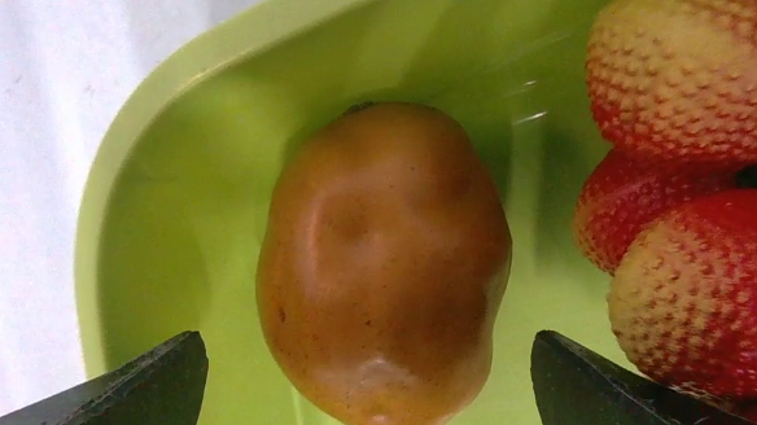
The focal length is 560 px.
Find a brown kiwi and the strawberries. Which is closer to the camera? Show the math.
Brown kiwi: at (383, 266), depth: about 12.5 cm
Strawberries: at (738, 293), depth: about 8.7 cm
Comparison: 8.7 < 12.5
Closer to the camera: strawberries
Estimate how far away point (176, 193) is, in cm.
13.2
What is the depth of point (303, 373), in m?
0.144
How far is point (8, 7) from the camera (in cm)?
23.0
